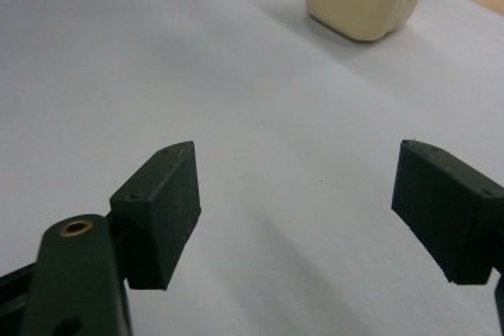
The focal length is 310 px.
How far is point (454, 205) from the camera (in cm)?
7.8
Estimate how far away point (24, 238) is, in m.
0.147
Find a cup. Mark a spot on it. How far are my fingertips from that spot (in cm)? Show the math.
Where the fingertips would meet: at (299, 185), depth ≈ 11.2 cm
Cup: at (360, 16), depth ≈ 24.5 cm
Ahead = object depth − fingertip depth = 24.5 − 11.2 = 13.3 cm
Right of the fingertips ≈ 6.0 cm
Down from the fingertips ≈ -12.9 cm
Distance = √(ahead² + right² + down²) = √(13.3² + 6.0² + (-12.9)²) = 19.5 cm
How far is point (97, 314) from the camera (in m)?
0.049
